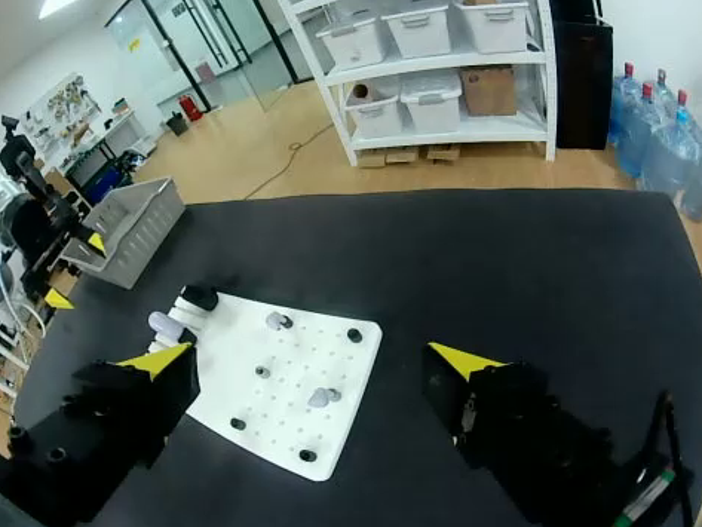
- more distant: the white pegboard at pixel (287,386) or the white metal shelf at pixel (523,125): The white metal shelf
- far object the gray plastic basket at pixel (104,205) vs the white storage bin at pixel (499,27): The white storage bin
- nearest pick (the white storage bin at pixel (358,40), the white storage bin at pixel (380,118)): The white storage bin at pixel (358,40)
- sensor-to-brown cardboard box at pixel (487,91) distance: 130.7 cm
